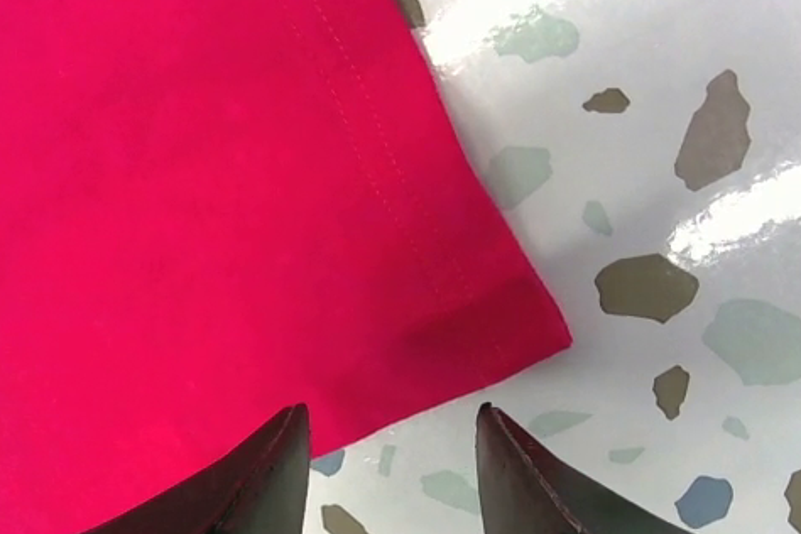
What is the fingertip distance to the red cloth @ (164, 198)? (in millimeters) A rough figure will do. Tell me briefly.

About 83 millimetres straight-line.

